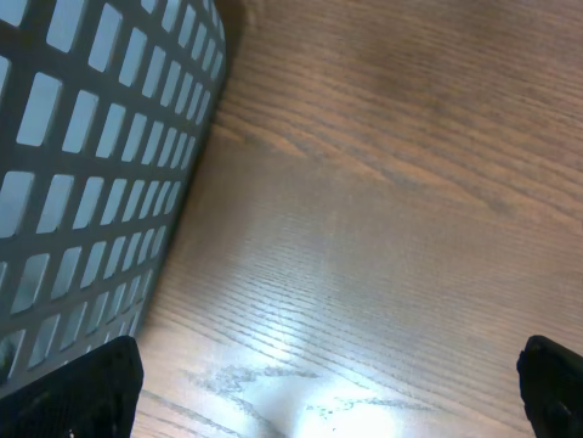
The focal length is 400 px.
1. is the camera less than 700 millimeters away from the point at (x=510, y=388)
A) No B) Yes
B)
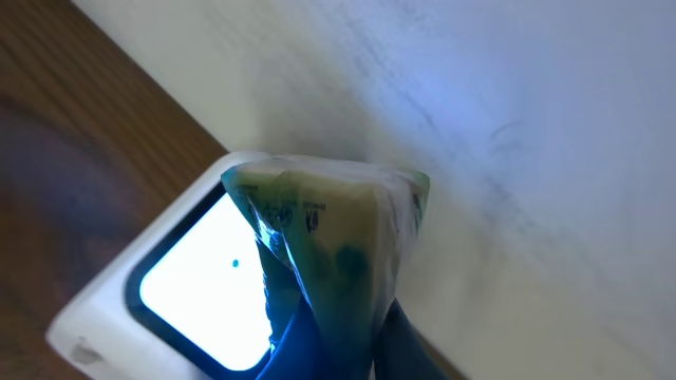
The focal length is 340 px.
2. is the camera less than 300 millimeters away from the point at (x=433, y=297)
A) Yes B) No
A)
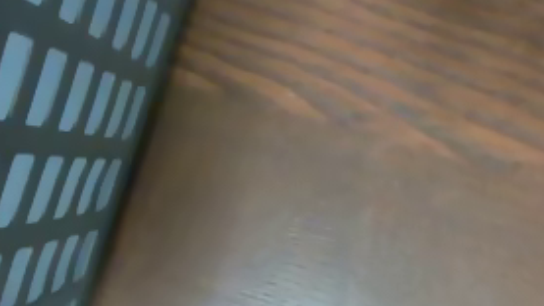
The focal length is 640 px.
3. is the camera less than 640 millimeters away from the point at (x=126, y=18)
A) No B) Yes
B)
